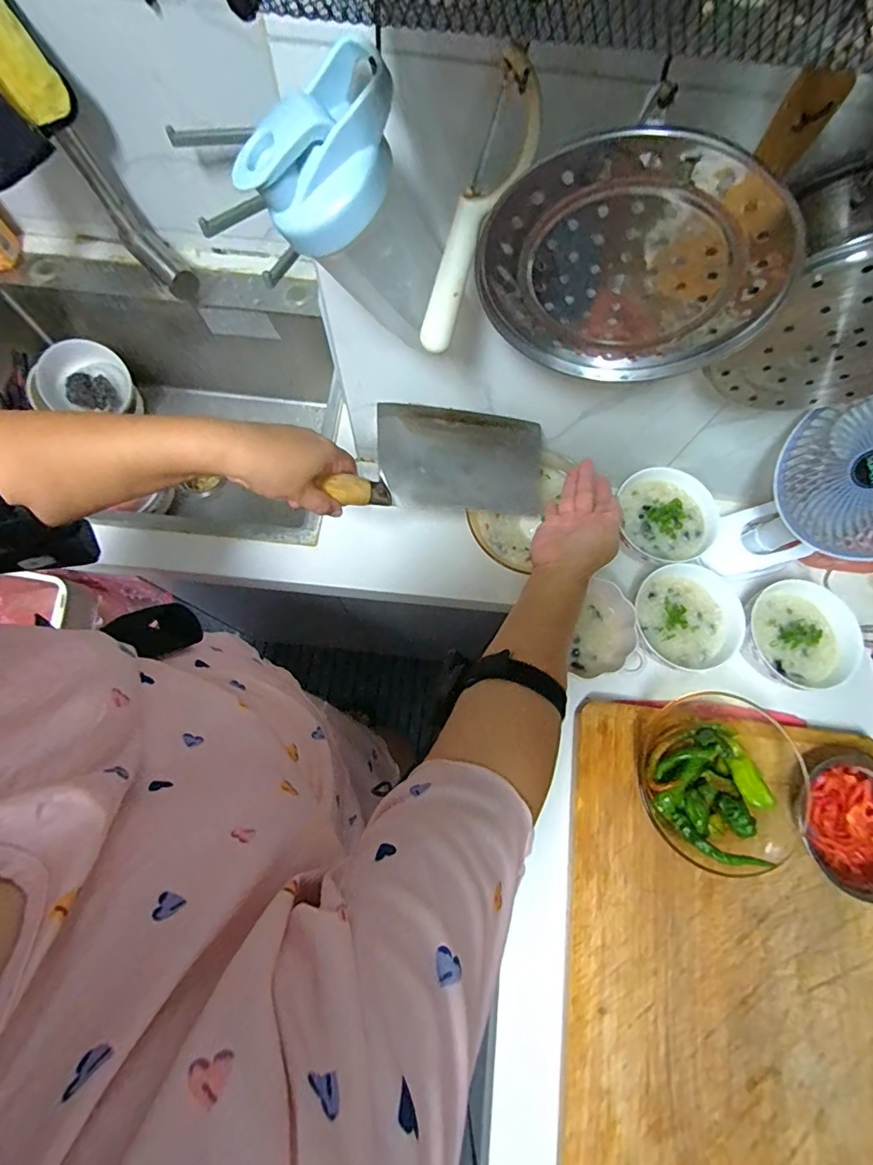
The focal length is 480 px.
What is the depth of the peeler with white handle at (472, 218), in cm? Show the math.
Edge pixels: (526, 51), (435, 354)
Physical span ≈ 19.7 cm
Apparent span = sqrt((526 - 435)^2 + (354 - 51)^2) = 316 px
Depth = focal length * physical span / apparent span = 480 * 19.7 / 316 = 29.9 cm
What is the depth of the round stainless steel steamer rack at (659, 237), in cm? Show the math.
Edge pixels: (475, 254), (804, 254)
Physical span ≈ 21.8 cm
Apparent span = 804 - 475 = 329 px
Depth = focal length * physical span / apparent span = 480 * 21.8 / 329 = 31.8 cm
